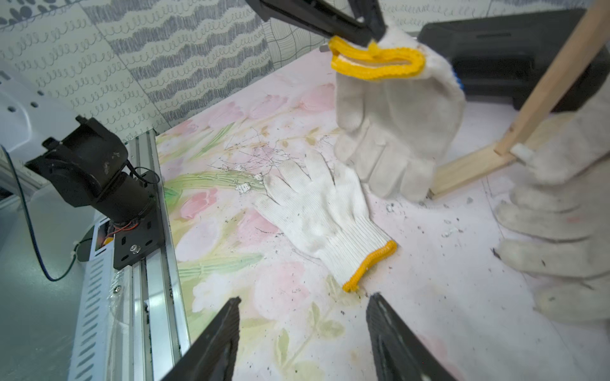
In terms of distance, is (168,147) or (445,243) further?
(168,147)

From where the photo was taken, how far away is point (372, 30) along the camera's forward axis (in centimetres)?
13.9

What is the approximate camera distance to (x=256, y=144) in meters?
0.427

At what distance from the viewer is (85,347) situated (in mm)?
244

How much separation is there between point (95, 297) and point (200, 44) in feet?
1.787

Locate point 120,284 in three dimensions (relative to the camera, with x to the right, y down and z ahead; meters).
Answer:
(-0.245, 0.124, 0.287)

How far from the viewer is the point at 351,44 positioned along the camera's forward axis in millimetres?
141

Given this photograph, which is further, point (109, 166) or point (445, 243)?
point (109, 166)

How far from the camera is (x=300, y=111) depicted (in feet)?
1.537

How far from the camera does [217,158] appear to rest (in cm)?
42.8

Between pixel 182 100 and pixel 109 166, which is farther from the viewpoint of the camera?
pixel 182 100

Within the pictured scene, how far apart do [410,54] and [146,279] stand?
370mm

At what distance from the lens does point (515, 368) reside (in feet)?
0.529

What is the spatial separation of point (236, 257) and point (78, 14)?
553mm

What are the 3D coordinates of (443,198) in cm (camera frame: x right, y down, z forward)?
(17.4, 1.4, 26.1)

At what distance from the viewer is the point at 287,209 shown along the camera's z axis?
298mm

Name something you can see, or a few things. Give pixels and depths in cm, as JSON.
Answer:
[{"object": "plain white knitted glove", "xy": [316, 211], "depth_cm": 28.2}]

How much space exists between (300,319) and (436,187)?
211 mm
